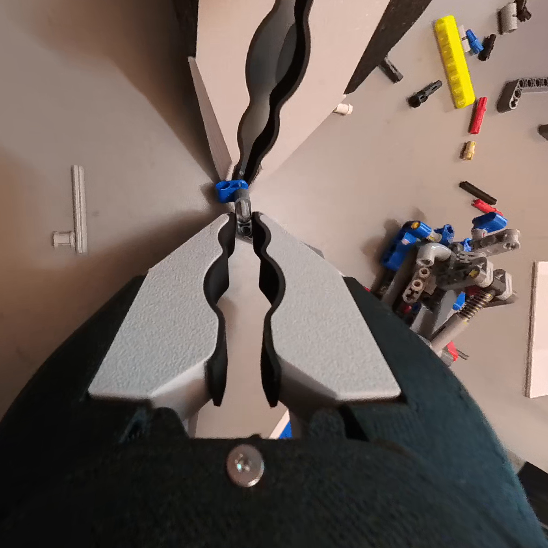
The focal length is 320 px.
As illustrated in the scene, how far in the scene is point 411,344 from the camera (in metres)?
0.08

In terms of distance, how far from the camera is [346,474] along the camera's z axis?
53 mm

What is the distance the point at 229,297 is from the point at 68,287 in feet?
0.25

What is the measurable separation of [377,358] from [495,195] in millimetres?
220

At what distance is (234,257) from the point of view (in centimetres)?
16.8

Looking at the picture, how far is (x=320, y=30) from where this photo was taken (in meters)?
0.10

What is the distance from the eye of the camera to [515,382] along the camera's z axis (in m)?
0.27

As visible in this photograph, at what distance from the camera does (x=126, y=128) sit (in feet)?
0.45

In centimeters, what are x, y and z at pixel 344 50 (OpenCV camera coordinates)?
(2.5, -8.0, 10.8)

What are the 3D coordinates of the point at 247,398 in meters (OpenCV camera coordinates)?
(-0.016, 0.067, 0.183)

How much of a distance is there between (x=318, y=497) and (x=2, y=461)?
0.05m

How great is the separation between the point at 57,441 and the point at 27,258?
0.360 ft

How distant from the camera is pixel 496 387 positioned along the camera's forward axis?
260mm

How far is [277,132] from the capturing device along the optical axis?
0.13 meters

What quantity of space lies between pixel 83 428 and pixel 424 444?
0.06 meters

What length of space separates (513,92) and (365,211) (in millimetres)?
134

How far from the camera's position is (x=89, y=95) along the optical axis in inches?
5.08

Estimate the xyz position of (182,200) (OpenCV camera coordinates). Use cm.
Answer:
(-4.7, -3.8, 15.3)
